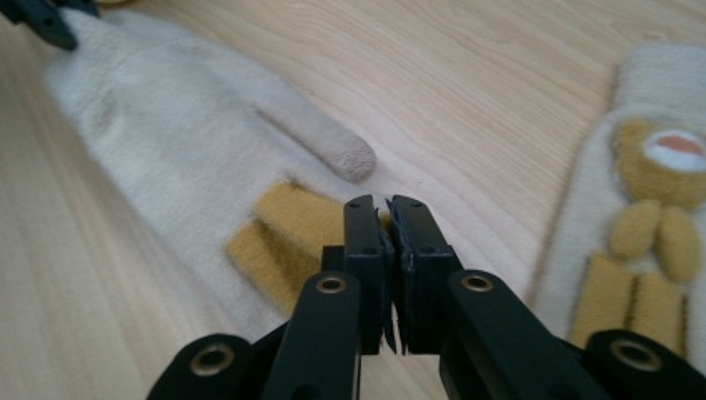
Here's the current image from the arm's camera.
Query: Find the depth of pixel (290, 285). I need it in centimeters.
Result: around 12.6 centimeters
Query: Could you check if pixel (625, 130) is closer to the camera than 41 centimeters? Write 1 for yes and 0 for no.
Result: 1
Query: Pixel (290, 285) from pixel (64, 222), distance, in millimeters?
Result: around 155 millimeters
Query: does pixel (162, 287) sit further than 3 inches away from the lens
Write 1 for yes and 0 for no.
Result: 1
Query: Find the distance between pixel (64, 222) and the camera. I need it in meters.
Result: around 0.197 meters
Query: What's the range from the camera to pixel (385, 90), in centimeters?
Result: around 22.3 centimeters
